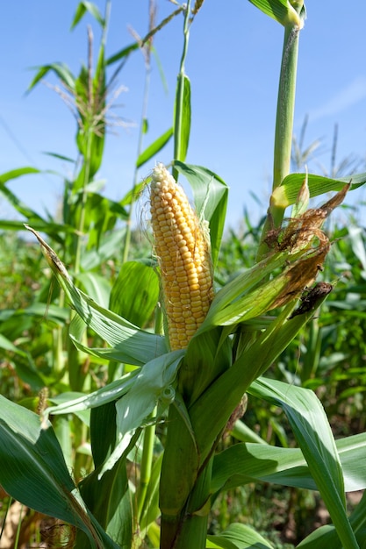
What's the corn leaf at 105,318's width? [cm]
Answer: 4.1 centimetres
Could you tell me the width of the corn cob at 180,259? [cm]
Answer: 4.5 centimetres
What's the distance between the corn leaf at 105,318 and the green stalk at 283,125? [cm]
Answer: 24.5 centimetres
